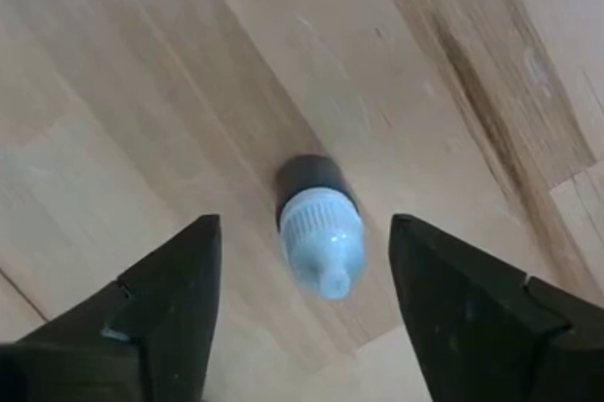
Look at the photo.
- TCP vertical move in camera frame for the small bottle @ (x=321, y=223): up
